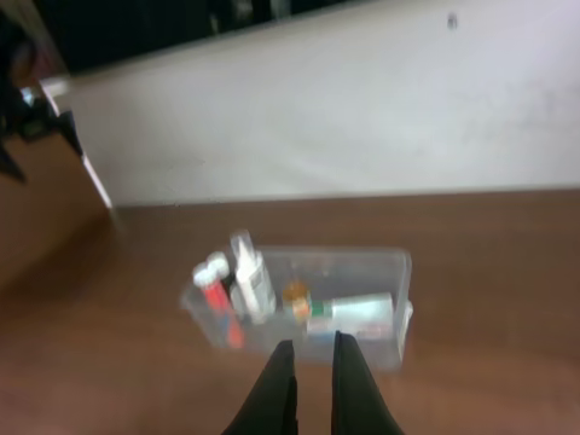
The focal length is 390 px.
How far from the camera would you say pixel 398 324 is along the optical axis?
18.11 inches

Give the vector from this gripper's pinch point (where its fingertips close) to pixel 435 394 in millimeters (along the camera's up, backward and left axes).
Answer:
(-174, -361, -170)

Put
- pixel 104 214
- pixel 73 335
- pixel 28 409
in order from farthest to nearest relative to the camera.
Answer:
pixel 104 214 > pixel 73 335 > pixel 28 409

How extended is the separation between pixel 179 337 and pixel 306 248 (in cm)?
28.9

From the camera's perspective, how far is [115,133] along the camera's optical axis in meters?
1.104

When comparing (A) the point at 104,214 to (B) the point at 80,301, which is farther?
(A) the point at 104,214

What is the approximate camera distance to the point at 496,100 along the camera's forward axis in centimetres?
70.9

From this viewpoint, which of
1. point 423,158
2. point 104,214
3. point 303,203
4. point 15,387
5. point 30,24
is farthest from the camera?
point 104,214

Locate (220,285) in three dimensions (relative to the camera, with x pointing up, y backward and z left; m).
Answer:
(-0.095, -0.551, 0.096)

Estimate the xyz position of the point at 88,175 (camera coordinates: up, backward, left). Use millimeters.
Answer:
(129, -1222, 622)

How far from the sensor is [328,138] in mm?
873

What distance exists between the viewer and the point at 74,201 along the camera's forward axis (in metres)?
1.179

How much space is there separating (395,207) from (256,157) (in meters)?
0.359

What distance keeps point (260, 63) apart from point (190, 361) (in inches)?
23.93

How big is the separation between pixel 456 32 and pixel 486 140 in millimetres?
212

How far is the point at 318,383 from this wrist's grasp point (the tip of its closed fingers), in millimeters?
454

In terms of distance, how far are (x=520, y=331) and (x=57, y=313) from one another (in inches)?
32.76

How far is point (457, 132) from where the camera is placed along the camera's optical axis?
0.764m

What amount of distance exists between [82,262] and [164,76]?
0.499m

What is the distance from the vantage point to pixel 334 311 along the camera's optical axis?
56.8 cm

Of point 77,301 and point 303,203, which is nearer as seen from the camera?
point 77,301

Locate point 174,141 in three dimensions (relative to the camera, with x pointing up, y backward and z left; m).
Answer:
(0.200, -1.043, 0.304)

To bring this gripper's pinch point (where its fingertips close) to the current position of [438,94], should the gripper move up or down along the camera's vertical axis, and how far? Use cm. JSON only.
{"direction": "up", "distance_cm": 27.0}

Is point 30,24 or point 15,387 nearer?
point 15,387

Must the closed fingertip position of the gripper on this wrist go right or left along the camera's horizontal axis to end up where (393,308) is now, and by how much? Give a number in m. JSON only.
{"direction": "right", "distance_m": 0.145}

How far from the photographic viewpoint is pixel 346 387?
0.227 ft

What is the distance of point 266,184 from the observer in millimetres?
1003
